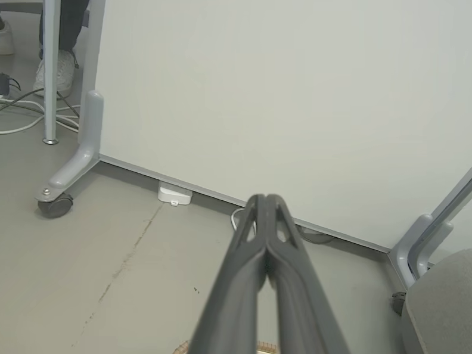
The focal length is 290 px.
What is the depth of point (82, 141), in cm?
73.2
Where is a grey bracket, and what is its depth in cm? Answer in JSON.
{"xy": [84, 160], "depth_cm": 72.9}
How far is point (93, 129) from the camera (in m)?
0.726
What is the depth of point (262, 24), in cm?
60.9
